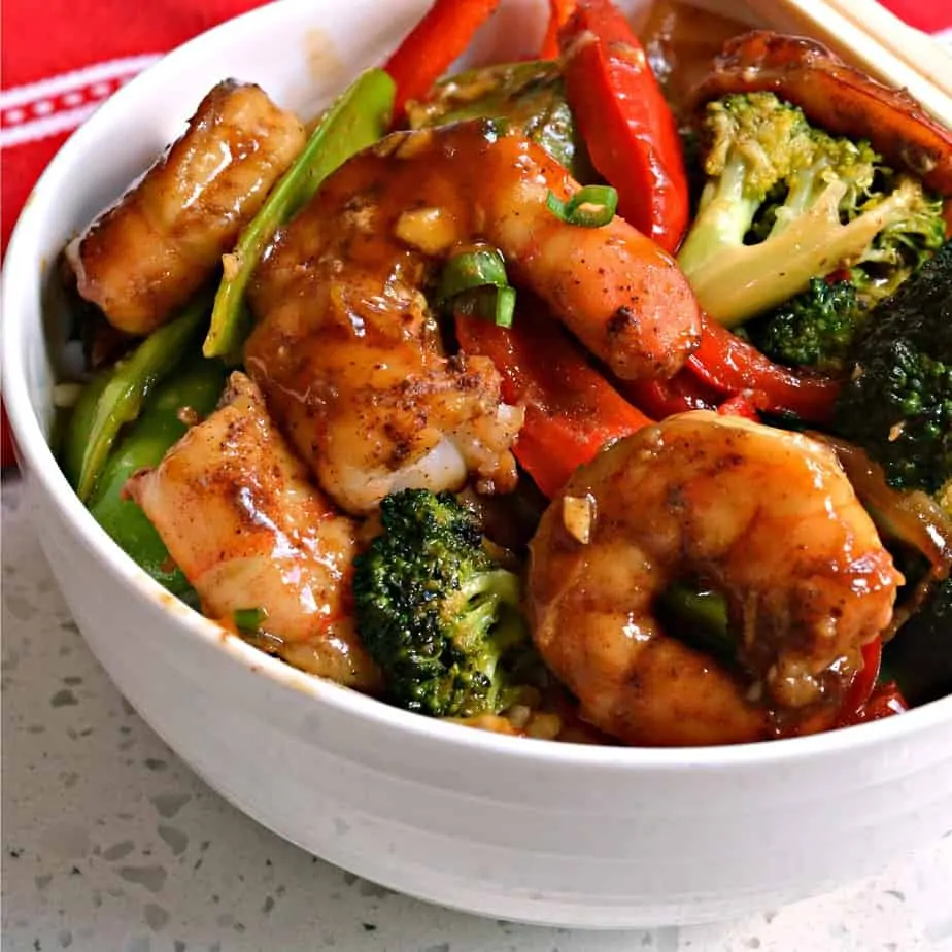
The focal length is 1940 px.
In reality, the broccoli floret at (x=797, y=212) is 3.6 cm wide.
